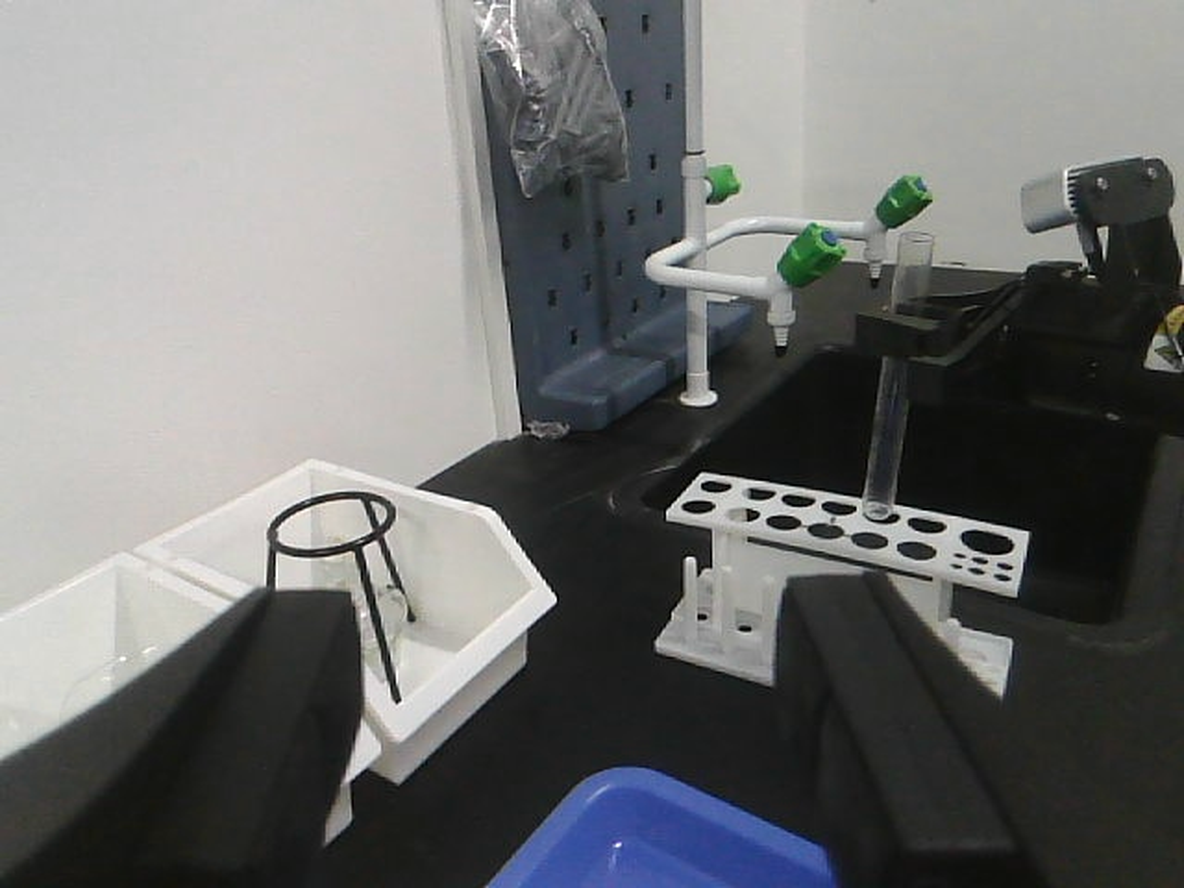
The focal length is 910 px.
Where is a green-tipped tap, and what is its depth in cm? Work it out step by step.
Location: (816, 250)
Opposite edges: (786, 281), (833, 234)
Span in pixels = sqrt((833 - 786)**2 + (281 - 234)**2) = 66 px
Real span ~ 5.6 cm
Depth = focal length * real span / span in pixels = 910 * 5.6 / 66 = 77.2 cm
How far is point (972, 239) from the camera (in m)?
1.49
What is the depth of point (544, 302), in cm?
101.2
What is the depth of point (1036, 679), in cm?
60.7
